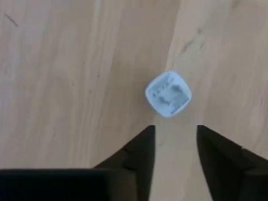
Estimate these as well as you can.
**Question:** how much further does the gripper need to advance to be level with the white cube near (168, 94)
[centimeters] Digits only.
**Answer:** 3.3

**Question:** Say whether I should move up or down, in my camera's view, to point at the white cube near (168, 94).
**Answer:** up

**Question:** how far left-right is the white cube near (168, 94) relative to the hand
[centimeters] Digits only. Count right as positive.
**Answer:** -0.3

